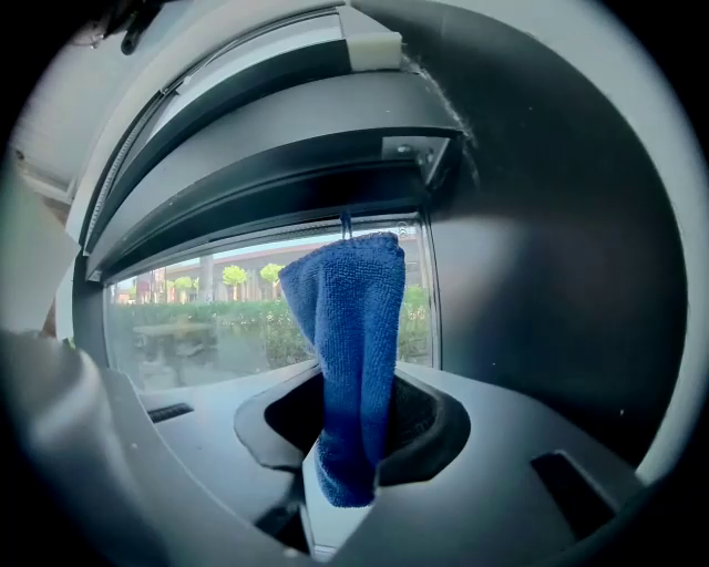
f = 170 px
Using depth, how far is the cloth at (349, 321) from the surface at (413, 179) in mm? approx 99 millimeters
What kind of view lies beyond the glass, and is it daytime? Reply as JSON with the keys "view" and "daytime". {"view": "outdoors, with greenery and a building", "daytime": true}
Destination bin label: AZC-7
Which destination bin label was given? The destination bin label is AZC-7.
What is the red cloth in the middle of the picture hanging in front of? The cloth is blue; it's in front of a window.
Between the surface at (353, 307) and the surface at (286, 258), what's closest to the camera? Looks like the surface at (353, 307).
The surface at (249, 220) — depth in mm? Around 121 millimeters.
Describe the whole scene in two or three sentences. A wide, round fisheye view shows a blue cloth hanging in front of a window, with dark and grey panels around it. Through the glass there are green hedges, small trees and a building. Parts of a gripper show along the bottom of the picture.
What's the depth to the cloth at (349, 321) in mm? Looks like 79 millimeters.
